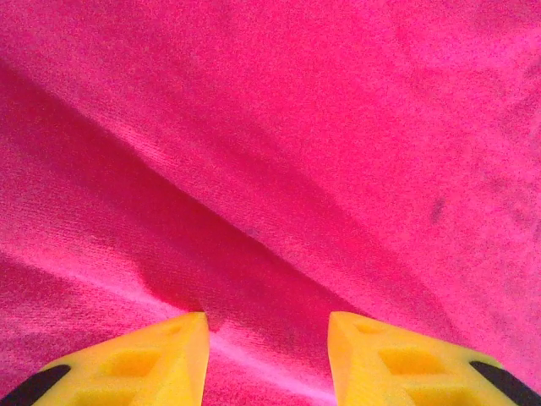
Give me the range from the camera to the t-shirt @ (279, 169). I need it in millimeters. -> ~108mm
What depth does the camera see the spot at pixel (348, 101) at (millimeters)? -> ~119mm
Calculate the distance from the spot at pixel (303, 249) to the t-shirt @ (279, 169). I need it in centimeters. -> ~3.1cm
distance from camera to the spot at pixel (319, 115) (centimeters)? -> ~11.4cm
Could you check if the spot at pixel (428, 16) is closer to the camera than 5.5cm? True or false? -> false
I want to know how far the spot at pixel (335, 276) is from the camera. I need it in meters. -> ~0.127m
